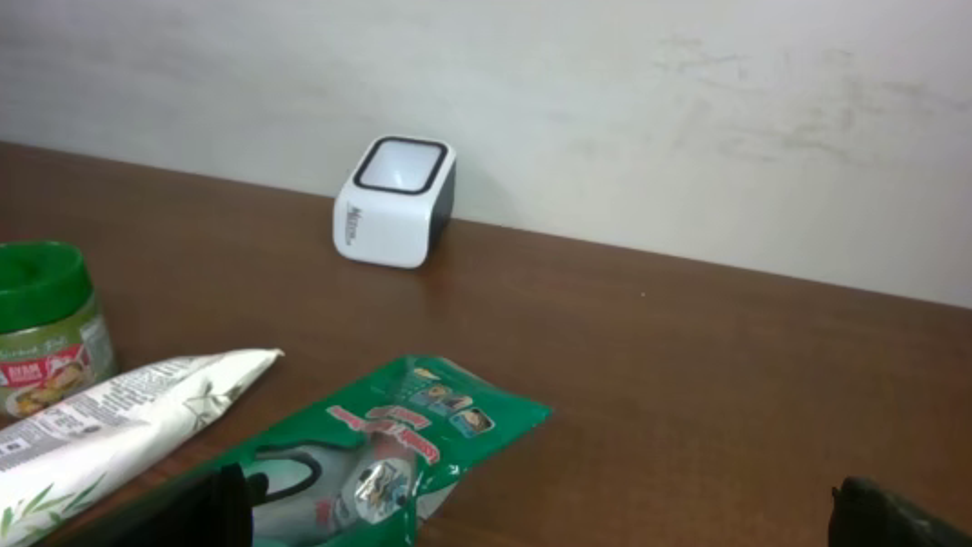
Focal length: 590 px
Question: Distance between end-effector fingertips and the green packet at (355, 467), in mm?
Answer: 219 millimetres away.

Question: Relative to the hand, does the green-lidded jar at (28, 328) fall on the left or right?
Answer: I'd say left.

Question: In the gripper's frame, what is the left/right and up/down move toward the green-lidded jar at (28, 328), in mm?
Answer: It's 266 millimetres left and 76 millimetres down.

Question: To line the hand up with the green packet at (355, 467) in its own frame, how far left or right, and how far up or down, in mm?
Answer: Shift 85 millimetres left and 129 millimetres down.

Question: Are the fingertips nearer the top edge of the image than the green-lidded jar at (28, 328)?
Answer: No.

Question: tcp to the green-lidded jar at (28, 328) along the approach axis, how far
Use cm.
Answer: 20.1 centimetres or so.

